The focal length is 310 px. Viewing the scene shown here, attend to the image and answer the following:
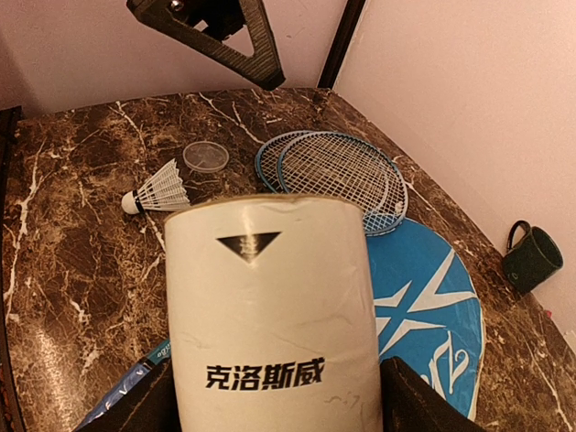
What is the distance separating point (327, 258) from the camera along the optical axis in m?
0.067

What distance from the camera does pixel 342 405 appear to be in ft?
0.202

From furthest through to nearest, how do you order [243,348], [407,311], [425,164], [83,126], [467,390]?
[425,164]
[83,126]
[407,311]
[467,390]
[243,348]

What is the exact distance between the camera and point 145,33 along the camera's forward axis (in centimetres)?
46.2

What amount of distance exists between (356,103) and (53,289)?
28.65 inches

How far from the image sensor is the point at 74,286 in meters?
0.255

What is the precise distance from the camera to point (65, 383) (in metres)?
0.193

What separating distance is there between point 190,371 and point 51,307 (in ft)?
0.879

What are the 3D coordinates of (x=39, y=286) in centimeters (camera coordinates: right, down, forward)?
(-24.6, 7.0, 23.9)

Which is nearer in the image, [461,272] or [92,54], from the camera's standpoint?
[461,272]

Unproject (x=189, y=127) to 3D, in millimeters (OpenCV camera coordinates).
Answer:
(-160, -143, 478)

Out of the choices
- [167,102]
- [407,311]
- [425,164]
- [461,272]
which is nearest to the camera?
[407,311]

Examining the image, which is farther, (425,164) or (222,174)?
(425,164)

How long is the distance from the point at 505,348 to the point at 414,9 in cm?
65.7

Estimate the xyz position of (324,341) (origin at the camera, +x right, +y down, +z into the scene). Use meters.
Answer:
(0.008, 0.027, 0.063)

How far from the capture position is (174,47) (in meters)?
0.516

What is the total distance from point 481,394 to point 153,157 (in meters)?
0.532

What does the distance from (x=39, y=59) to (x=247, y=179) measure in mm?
434

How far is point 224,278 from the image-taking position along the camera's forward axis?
0.206ft

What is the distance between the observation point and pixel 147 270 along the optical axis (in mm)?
294

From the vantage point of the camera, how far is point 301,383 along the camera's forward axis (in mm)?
59

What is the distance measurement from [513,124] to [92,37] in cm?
75.6

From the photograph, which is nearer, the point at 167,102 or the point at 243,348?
the point at 243,348
